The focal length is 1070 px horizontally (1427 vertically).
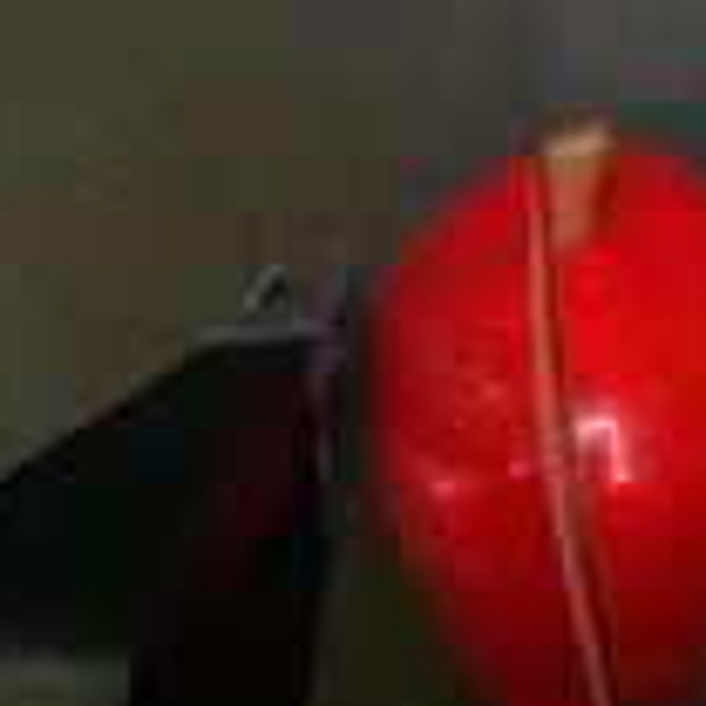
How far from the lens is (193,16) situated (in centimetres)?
18.4

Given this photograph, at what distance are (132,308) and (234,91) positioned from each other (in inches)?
1.30

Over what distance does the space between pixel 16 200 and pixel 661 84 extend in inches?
4.42

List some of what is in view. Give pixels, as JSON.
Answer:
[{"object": "apple", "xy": [587, 458]}]

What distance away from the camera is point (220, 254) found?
18.5 centimetres

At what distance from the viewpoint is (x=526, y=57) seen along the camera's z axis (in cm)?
16.8

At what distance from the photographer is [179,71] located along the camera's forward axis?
18.5 centimetres

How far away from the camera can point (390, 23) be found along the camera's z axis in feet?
0.57

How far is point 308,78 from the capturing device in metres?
0.18

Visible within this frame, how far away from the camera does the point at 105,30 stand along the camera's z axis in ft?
0.62

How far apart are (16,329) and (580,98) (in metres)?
0.10

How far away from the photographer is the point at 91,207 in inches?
7.52

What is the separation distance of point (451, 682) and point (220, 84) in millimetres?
84

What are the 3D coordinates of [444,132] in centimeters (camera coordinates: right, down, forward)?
(1.5, -2.7, 17.3)

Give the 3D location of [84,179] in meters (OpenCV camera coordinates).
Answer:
(-0.046, -0.023, 0.191)
